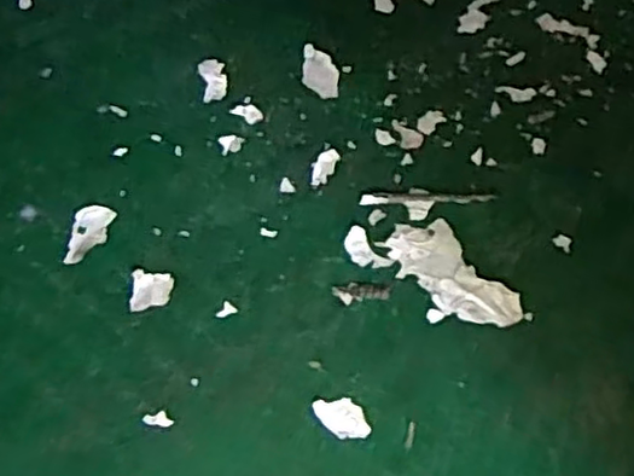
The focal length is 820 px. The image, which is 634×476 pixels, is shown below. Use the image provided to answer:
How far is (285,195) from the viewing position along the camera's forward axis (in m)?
0.619

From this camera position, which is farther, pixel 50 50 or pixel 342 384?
pixel 50 50

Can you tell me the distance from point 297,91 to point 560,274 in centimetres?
25.5

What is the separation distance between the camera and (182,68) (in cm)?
68.6

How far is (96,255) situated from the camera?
1.974ft

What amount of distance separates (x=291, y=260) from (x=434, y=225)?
0.107m

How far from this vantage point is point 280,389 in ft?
1.786

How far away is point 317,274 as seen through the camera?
1.914 ft

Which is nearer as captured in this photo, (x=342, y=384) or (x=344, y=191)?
(x=342, y=384)

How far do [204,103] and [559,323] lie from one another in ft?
1.066

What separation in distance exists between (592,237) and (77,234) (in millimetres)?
375

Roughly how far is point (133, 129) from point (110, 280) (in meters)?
0.135

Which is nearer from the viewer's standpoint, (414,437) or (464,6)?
(414,437)

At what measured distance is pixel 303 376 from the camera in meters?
0.547

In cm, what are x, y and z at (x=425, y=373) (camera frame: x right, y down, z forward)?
(7.2, 9.0, 54.4)

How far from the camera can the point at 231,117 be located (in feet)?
2.145

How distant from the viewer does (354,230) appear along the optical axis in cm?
59.9

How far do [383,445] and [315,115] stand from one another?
0.268 metres

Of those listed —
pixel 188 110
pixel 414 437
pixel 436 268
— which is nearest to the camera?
pixel 414 437

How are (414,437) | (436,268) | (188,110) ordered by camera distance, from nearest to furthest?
(414,437) < (436,268) < (188,110)

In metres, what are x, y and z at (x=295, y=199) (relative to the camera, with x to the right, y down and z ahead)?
(-0.016, -0.029, 0.618)

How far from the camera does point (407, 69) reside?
0.672 metres

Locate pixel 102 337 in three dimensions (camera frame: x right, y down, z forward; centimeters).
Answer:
(-14.9, 6.9, 56.6)
